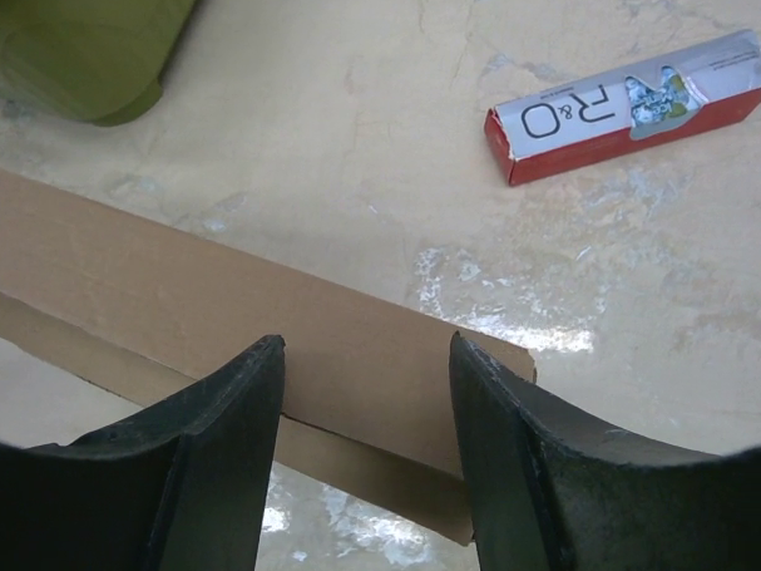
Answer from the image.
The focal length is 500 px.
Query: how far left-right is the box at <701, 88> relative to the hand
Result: right: 22.8 centimeters
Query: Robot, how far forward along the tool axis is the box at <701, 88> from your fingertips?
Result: 23.6 centimeters
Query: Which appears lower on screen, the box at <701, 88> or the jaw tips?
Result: the jaw tips
